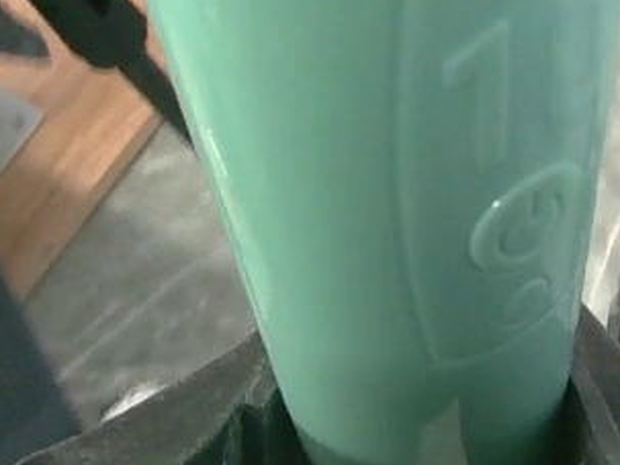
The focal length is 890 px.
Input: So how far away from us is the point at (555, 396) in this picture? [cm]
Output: Approximately 9.5 centimeters.
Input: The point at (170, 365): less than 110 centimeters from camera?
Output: yep
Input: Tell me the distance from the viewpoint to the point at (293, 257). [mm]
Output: 71 millimeters, roughly.
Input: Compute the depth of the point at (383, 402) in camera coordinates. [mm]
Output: Close to 87 millimeters.
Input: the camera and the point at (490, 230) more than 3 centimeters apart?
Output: yep
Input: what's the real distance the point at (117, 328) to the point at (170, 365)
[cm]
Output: My estimate is 4.3 centimeters.
